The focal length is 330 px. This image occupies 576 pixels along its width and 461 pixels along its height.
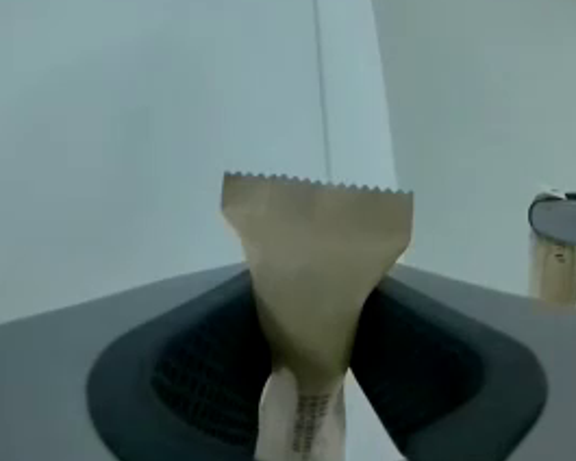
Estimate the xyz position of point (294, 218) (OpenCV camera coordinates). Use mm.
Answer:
(2, -3, 96)

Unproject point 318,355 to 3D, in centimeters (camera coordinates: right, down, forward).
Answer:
(1.0, 4.4, 11.9)

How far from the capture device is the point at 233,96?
0.360 meters

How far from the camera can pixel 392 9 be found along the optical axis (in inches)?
24.27

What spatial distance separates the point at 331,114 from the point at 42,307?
15.77 inches

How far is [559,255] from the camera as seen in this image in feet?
0.682

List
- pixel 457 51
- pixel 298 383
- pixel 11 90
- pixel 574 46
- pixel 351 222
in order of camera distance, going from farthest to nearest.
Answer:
pixel 574 46
pixel 457 51
pixel 11 90
pixel 298 383
pixel 351 222

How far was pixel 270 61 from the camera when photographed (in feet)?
1.205

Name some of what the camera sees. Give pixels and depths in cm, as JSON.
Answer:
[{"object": "tan paper strip", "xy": [318, 248], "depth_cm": 9.8}]

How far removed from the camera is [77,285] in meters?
0.335

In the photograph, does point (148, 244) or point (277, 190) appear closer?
point (277, 190)

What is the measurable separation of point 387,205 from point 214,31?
1.181ft

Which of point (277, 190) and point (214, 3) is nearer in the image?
point (277, 190)

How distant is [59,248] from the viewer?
326 millimetres

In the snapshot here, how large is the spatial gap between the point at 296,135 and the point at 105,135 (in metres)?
0.219

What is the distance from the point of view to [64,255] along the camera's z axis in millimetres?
328

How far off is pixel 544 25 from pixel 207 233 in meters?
1.332

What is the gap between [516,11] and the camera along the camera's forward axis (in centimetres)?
77.4
